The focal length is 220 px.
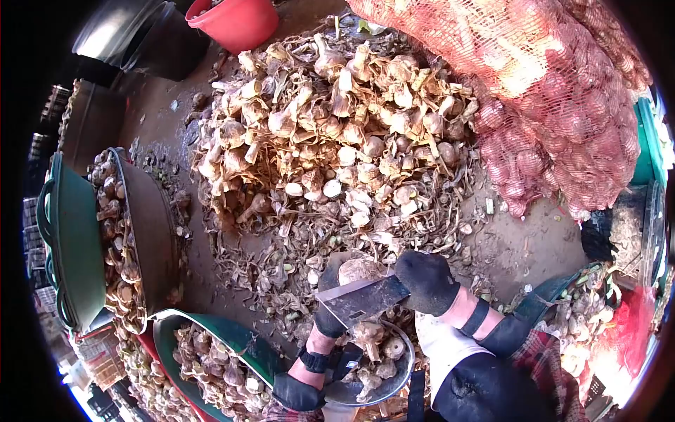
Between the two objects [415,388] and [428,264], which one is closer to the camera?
[428,264]

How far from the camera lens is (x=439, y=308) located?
26.7 centimetres

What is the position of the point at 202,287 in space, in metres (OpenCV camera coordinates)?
(-0.482, 0.223, 0.548)

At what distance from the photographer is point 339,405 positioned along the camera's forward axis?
15.94 inches

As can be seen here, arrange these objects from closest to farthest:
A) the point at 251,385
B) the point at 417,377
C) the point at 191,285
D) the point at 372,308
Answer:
1. the point at 372,308
2. the point at 417,377
3. the point at 251,385
4. the point at 191,285

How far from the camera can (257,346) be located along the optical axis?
47.2 cm

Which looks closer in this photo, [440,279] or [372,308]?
[372,308]

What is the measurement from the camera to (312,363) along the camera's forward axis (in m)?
0.26

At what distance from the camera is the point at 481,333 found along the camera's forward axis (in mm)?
238

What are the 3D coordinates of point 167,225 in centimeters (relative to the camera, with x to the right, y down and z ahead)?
(-54.7, 2.2, 46.3)

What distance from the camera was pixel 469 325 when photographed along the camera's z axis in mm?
246

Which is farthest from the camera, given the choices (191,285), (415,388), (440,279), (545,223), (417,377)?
(191,285)

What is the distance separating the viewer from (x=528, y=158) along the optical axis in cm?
32.9

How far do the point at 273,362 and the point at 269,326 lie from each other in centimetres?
11.2

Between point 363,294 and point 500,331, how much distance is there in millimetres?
213

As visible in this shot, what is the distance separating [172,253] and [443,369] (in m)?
0.76

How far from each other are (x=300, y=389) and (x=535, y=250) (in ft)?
2.17

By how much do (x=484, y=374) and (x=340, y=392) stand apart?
1.460ft

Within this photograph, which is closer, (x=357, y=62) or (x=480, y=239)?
(x=357, y=62)

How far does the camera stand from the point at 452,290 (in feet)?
0.90

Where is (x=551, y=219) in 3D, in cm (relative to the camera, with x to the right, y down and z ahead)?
(59.0, 0.5, 43.6)

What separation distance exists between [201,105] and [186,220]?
0.38m

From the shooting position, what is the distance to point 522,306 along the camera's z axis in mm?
430
